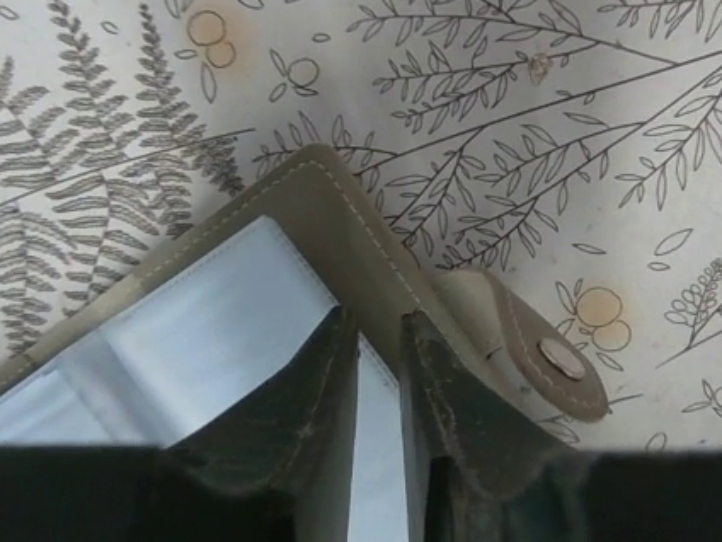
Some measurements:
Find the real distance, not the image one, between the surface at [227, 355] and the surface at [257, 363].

8 mm

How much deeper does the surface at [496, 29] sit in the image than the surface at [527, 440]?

71 mm

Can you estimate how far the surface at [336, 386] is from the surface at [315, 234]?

58 mm

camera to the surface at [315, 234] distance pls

171 mm

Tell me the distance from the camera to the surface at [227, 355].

178 mm

